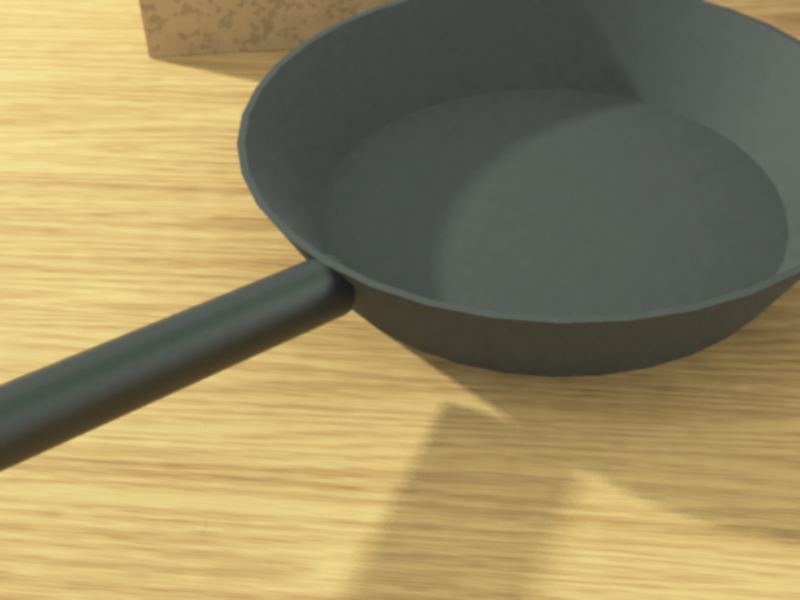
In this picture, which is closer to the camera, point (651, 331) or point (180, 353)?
point (180, 353)

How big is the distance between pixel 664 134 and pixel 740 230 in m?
0.073

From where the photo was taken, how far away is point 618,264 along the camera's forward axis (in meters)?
0.469

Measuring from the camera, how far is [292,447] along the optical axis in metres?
0.407

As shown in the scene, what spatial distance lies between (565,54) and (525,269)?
0.470 feet

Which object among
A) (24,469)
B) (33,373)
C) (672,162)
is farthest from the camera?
(672,162)

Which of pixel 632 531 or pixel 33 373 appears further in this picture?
pixel 632 531

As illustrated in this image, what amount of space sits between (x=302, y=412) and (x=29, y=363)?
10.3 centimetres

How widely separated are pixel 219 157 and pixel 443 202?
107 mm

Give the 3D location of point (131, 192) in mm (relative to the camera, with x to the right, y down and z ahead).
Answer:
(-113, -45, 525)

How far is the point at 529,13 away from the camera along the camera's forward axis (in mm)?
566

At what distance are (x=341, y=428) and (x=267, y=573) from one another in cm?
6.2

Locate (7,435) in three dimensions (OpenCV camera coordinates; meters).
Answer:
(-0.104, 0.036, 0.329)

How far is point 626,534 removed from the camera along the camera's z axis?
0.374 m

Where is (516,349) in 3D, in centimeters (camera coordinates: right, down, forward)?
(3.8, 1.6, 40.7)

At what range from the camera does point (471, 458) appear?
15.77 inches

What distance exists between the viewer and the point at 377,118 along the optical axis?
0.549 m

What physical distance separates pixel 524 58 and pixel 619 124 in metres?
0.057

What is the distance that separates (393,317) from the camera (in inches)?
16.48

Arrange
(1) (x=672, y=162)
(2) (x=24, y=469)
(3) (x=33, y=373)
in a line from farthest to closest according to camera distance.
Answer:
(1) (x=672, y=162)
(2) (x=24, y=469)
(3) (x=33, y=373)

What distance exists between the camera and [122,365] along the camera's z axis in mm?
354

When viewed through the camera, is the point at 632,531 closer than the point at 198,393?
Yes

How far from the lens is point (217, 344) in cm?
37.4
